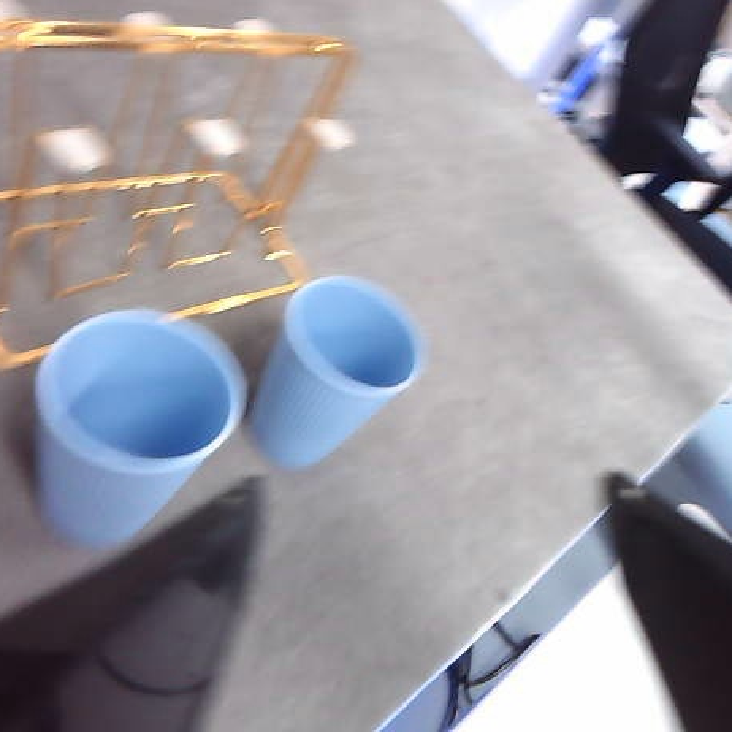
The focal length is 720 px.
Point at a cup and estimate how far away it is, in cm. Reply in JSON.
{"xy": [138, 387], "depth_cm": 37.1}
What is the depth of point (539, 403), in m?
0.62
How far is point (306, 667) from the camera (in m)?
0.39
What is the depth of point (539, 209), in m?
0.83
